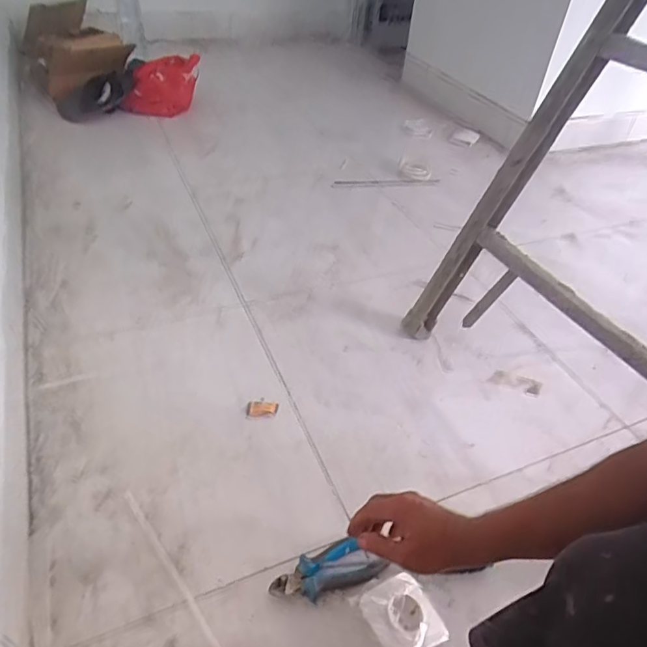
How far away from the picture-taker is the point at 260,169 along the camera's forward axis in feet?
5.008

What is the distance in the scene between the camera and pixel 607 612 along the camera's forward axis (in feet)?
0.947

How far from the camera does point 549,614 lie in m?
0.310

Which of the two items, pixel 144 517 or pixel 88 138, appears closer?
pixel 144 517

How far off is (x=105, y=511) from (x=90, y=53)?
147.3 centimetres

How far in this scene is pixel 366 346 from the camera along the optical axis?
948mm

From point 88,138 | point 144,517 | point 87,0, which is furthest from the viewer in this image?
point 87,0

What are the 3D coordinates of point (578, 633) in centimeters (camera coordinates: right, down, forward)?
(14.7, 17.9, 29.5)

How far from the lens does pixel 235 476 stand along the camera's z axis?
74.5cm

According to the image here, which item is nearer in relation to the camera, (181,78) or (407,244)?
(407,244)

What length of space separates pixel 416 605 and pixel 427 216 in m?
0.997

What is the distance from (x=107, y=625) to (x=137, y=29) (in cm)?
225.3

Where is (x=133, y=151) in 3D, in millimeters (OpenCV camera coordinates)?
(-606, -550, 1632)

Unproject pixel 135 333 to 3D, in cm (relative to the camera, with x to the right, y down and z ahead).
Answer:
(-34.4, 1.8, 93.5)

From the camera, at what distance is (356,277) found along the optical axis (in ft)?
3.901

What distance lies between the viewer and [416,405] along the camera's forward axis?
0.867m

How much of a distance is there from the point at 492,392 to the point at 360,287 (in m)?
0.367

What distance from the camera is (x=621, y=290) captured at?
47.86 inches

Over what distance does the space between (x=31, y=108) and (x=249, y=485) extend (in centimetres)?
151.3

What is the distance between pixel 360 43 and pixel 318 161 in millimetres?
1265

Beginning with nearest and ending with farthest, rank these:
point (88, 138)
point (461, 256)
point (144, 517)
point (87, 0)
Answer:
1. point (144, 517)
2. point (461, 256)
3. point (88, 138)
4. point (87, 0)

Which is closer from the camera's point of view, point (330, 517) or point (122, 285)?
point (330, 517)

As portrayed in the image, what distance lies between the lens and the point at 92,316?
0.939m
